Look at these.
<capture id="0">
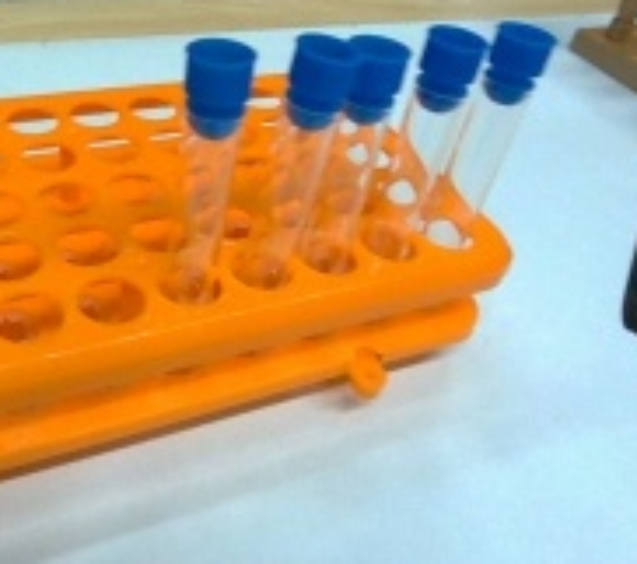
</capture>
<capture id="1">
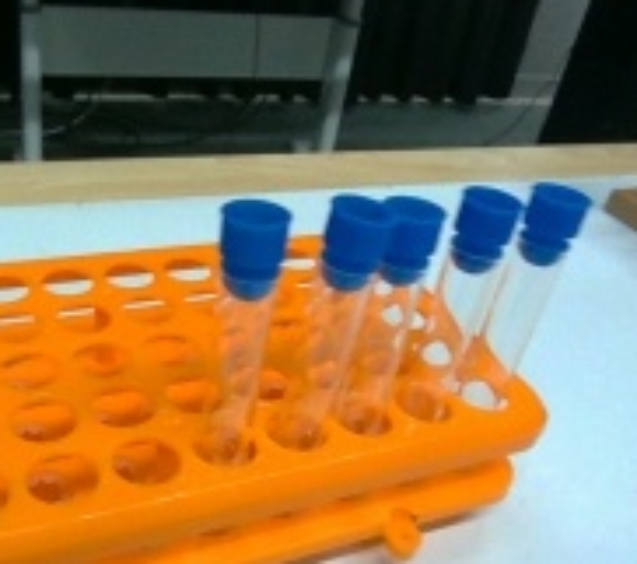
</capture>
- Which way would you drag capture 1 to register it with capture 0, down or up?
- Up.
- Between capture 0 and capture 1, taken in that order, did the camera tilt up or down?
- Up.
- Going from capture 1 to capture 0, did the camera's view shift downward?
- Yes.
